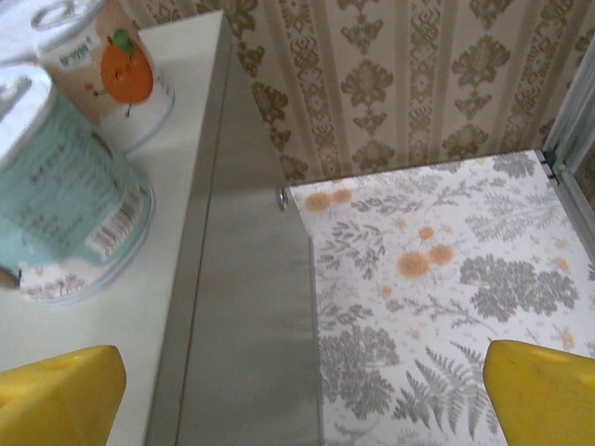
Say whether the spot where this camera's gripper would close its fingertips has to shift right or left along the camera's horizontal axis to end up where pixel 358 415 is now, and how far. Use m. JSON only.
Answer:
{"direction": "right", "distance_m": 0.065}

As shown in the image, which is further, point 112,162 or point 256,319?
point 256,319

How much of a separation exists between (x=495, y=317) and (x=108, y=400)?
0.45 m

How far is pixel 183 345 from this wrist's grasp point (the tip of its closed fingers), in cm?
6.8

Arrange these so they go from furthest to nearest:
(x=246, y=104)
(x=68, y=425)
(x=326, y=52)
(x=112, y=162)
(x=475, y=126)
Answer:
(x=475, y=126) > (x=326, y=52) > (x=246, y=104) > (x=112, y=162) > (x=68, y=425)

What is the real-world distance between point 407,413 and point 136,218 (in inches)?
14.87

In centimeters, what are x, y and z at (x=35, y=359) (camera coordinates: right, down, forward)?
(-10.2, 5.3, 13.9)

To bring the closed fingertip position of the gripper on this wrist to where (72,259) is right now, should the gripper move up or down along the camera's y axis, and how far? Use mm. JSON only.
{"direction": "up", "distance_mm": 21}

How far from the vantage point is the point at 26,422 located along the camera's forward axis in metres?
0.06

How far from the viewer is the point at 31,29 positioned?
16.2 centimetres

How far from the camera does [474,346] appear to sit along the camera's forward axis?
424 mm

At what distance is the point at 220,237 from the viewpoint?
7.64 inches

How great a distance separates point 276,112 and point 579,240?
1.437 ft

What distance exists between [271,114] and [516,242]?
1.238 feet

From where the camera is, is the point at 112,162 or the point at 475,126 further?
the point at 475,126

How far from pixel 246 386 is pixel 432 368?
0.30 m

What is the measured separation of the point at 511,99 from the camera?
19.62 inches

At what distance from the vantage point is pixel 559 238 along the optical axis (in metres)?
0.47

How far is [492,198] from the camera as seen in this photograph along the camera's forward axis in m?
0.52

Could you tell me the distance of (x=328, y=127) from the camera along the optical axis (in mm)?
538

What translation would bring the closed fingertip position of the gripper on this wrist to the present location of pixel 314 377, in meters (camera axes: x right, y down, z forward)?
(0.015, 0.138, 0.312)

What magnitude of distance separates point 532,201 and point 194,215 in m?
0.51

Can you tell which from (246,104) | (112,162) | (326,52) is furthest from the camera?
(326,52)

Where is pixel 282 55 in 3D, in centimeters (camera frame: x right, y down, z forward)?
(-2.2, -20.5, 44.3)

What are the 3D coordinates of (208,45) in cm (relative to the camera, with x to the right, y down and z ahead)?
(-6.1, -11.8, 24.0)

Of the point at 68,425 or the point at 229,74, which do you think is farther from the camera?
the point at 229,74

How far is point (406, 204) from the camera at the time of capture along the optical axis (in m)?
0.55
